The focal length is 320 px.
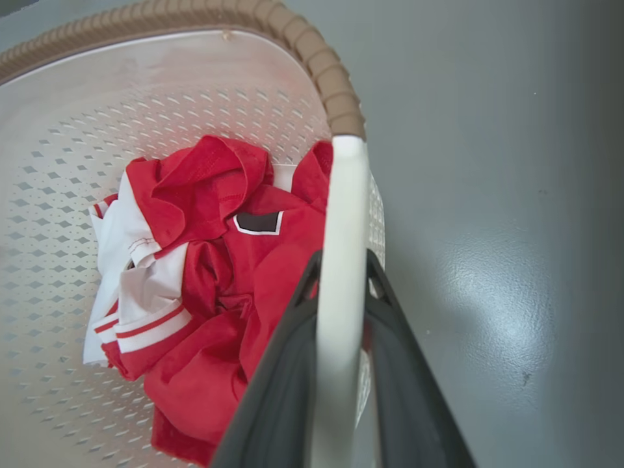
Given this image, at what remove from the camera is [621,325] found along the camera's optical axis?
16.8cm

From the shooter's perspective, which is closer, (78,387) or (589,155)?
(589,155)

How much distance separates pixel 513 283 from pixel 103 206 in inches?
11.78

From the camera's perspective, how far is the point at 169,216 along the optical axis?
0.711 ft

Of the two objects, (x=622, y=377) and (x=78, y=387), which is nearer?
(x=622, y=377)

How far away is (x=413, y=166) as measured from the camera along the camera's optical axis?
221 mm

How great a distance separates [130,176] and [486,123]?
24.5 centimetres

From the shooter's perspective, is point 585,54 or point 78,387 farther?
point 78,387

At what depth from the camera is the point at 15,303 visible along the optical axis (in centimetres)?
22.8

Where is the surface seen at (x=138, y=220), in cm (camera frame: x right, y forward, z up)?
(-11.8, 22.2, 0.9)

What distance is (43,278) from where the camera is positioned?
0.792 feet

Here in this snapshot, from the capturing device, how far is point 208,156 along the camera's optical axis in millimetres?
209

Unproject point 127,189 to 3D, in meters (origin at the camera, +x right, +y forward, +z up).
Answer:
(-0.129, 0.228, 0.031)

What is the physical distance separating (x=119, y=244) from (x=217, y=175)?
83 millimetres

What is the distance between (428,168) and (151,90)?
179 millimetres

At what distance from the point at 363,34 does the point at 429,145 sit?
0.11 m

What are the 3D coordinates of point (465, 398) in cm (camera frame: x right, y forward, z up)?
(9.9, 19.8, -10.7)

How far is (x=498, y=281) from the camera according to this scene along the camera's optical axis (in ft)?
0.64

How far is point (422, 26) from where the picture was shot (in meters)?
0.23

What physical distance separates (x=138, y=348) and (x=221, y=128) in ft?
0.45

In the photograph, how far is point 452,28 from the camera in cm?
22.1
